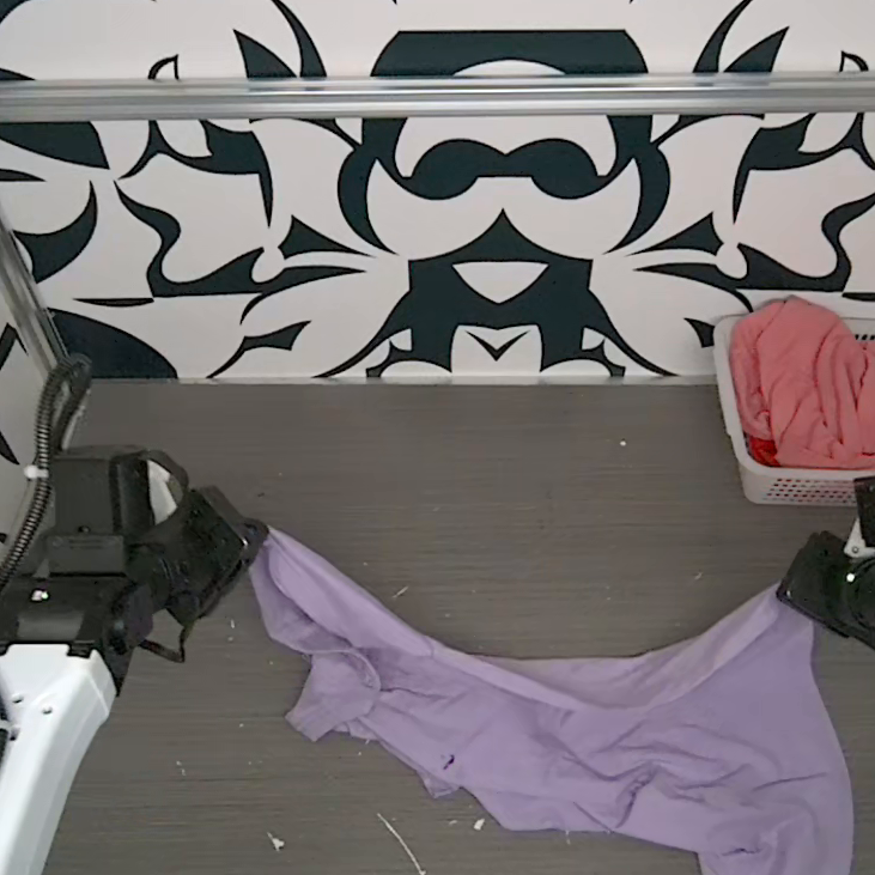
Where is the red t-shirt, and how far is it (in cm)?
(759, 450), 112.8 cm
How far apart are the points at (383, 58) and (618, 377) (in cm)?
54.6
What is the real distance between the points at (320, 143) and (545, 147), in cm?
25.2
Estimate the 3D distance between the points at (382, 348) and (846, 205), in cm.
60.6
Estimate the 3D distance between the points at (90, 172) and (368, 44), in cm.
36.1
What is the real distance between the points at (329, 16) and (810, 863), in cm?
93.6
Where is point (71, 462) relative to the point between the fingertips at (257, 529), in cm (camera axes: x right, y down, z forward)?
-7.1, -5.6, -22.0
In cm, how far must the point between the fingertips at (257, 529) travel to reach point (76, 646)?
28.6
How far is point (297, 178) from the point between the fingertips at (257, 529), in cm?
46.7
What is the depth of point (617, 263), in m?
1.132
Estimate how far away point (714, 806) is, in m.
0.854
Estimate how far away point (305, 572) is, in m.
0.835
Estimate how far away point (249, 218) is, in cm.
109.3
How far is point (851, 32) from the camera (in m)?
0.931
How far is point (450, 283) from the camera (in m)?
1.165
